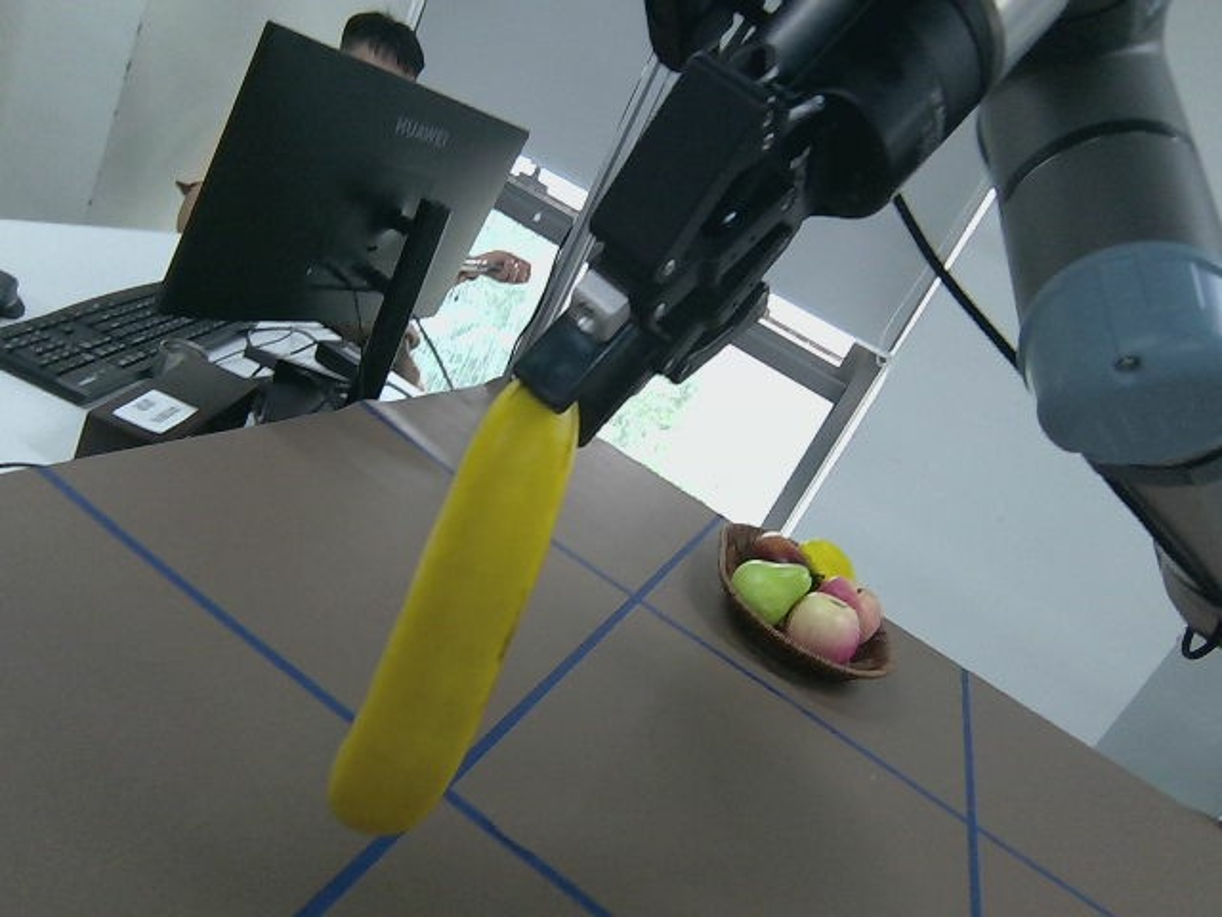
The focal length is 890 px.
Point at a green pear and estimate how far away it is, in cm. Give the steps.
Pixel: (770, 587)
Edge pixels: (748, 560), (793, 602)
Apparent size = sqrt((793 - 748)^2 + (602 - 560)^2) = 62 px
Real size: about 6.6 cm
Distance from the camera = focal length * real size / apparent size = 890 * 6.6 / 62 = 94.7 cm
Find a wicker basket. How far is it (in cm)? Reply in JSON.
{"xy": [871, 663], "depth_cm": 95.8}
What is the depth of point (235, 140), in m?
0.824
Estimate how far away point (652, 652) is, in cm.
80.1
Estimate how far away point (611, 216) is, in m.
0.278
